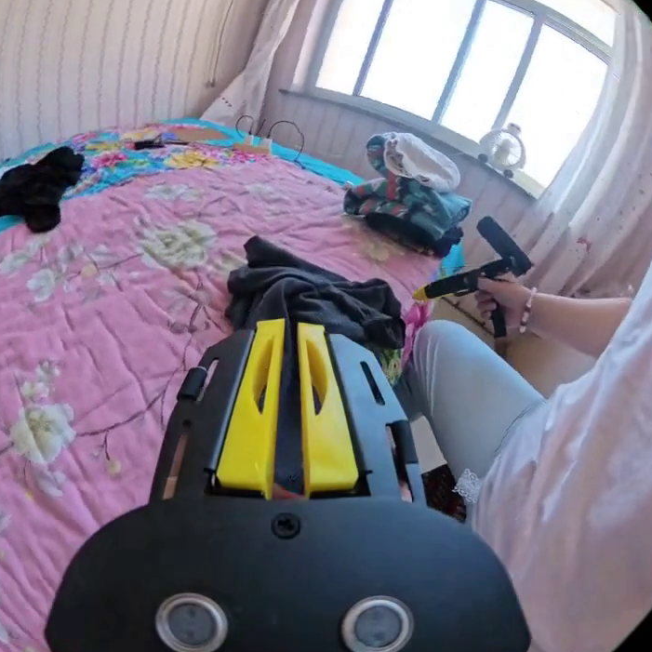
<question>What depth does the camera see the pink floral quilt @ (79,312) at?</question>
<answer>325 millimetres</answer>
<question>What depth does the camera see the spot at (251,151) at?</question>
<answer>1156 millimetres</answer>
<question>What depth does the camera see the spot at (309,114) at?</question>
<answer>1735 millimetres</answer>
